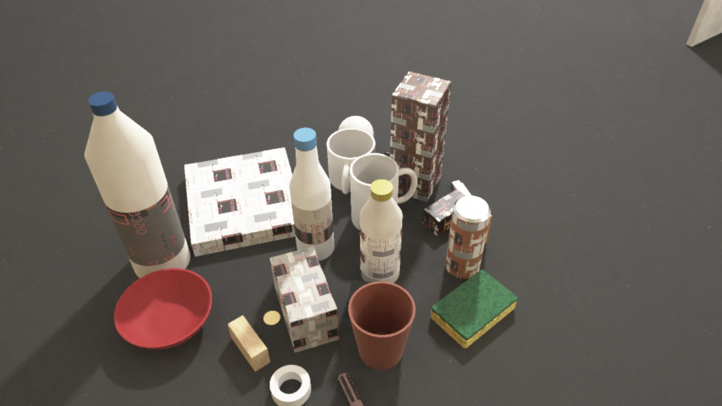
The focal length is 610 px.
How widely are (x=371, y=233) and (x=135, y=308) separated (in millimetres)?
361

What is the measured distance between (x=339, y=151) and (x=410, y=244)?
0.23 m

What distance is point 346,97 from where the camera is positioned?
1277 millimetres

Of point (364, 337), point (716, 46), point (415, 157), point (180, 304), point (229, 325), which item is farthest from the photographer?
point (716, 46)

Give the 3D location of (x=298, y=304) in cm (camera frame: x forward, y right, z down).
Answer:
(81.4, -8.4, 13.6)

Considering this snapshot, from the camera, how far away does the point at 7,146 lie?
117.4 centimetres

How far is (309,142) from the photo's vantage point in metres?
0.81

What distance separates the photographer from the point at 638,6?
154.2 centimetres

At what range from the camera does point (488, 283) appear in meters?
0.90

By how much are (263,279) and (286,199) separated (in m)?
0.15

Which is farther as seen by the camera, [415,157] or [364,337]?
[415,157]

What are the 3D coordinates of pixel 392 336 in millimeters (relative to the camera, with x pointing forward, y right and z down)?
(749, 38, 164)

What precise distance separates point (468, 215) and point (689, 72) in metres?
0.81

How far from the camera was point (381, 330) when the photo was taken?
33.96 inches

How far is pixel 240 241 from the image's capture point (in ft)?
3.20

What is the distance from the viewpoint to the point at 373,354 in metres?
0.79

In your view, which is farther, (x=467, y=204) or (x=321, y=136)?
(x=321, y=136)

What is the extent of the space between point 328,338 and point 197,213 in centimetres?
31.8

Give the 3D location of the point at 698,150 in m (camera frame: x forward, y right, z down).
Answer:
(1.143, 0.633, -0.099)

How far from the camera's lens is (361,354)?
2.690 feet

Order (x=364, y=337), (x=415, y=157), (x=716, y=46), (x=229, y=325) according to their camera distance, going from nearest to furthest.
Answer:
(x=364, y=337) → (x=229, y=325) → (x=415, y=157) → (x=716, y=46)

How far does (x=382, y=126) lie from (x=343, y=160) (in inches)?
8.31

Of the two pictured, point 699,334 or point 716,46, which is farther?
point 716,46
